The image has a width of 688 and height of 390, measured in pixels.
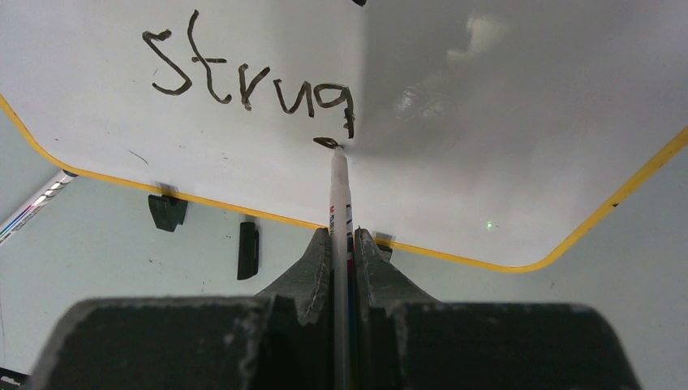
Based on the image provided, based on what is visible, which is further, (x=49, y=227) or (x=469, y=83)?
(x=49, y=227)

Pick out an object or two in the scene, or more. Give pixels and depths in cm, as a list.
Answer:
- white marker (337, 183): 15.6 cm

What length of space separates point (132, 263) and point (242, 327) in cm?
28.1

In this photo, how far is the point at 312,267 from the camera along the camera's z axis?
0.323 ft

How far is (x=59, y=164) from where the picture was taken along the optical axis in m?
0.240

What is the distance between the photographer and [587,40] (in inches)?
4.80

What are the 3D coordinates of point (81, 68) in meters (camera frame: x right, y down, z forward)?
(-0.136, -0.065, 0.176)

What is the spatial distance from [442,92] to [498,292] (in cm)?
17.3

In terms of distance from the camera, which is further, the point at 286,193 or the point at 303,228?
the point at 303,228

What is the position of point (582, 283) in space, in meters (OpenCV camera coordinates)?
(0.172, 0.064, 0.251)

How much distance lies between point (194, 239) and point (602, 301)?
0.305m

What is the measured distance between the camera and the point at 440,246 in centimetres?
22.7

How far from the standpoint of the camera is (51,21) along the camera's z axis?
159 mm

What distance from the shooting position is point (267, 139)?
188mm

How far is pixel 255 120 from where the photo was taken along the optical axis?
0.590 feet

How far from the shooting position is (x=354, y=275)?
0.094 meters

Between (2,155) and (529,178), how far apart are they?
370mm

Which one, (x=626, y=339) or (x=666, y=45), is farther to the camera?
(x=626, y=339)
